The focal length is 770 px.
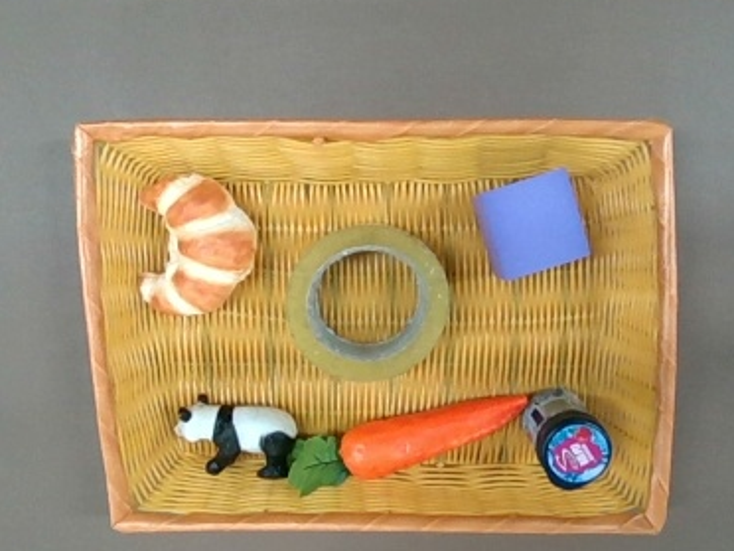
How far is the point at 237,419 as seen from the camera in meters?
0.56

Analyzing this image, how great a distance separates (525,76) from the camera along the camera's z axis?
1.848 ft

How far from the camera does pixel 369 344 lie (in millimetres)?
573

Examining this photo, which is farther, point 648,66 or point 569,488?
point 648,66

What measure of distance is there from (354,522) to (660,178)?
0.31 m

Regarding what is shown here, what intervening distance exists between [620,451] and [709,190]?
20.4 centimetres

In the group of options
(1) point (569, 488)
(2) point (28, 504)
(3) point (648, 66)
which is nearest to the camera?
(1) point (569, 488)

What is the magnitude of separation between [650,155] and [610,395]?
0.581ft

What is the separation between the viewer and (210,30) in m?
0.57

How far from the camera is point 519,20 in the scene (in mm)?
560

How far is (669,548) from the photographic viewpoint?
1.936 feet

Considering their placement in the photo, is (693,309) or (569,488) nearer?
(569,488)

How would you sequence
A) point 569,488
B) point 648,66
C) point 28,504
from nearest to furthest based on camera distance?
point 569,488
point 648,66
point 28,504

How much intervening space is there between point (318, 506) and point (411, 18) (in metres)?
0.36

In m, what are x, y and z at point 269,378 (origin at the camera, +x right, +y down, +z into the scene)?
(-0.074, 0.079, 0.583)

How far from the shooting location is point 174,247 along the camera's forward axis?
1.786ft

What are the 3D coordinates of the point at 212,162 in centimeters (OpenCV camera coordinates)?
(-10.9, -7.8, 54.6)

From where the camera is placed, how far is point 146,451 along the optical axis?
22.11 inches

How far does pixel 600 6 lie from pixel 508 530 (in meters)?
0.38

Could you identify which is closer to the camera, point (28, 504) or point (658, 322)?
point (658, 322)

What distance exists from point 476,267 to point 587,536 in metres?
0.23

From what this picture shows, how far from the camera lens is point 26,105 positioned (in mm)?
576

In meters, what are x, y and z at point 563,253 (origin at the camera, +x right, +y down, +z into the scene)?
(0.129, -0.014, 0.504)
